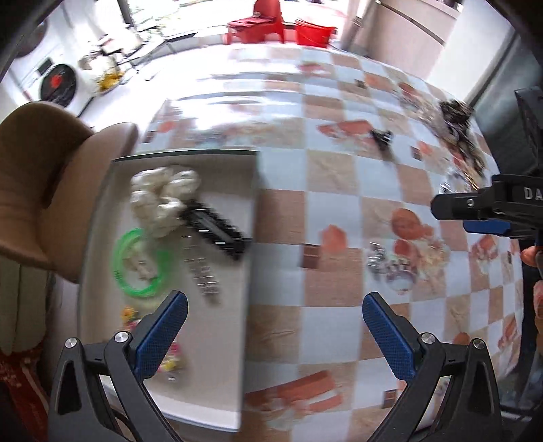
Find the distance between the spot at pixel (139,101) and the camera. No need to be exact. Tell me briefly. It's 110 centimeters away.
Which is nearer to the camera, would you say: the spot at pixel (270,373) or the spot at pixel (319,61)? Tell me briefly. It looks like the spot at pixel (270,373) is nearer.
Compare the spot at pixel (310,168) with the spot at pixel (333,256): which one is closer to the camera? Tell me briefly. That would be the spot at pixel (333,256).
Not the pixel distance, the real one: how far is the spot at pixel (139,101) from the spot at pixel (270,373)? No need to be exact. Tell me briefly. Straight line: 178 centimeters.
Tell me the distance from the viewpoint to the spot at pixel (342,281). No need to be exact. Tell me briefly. Around 21 centimeters.
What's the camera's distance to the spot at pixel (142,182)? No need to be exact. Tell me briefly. 19 centimeters, roughly.
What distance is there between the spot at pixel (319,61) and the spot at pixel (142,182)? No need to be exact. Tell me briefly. roughly 41 centimeters
